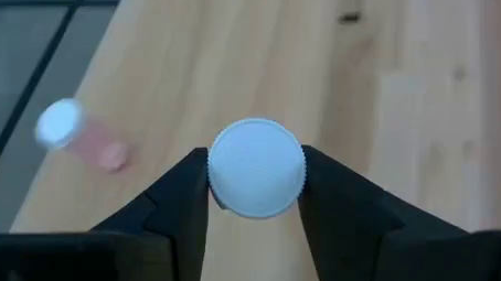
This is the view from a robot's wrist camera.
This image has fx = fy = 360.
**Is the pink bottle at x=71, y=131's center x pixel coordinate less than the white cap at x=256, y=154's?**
Yes.

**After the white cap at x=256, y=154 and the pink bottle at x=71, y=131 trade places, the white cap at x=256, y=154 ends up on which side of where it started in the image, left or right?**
Left.

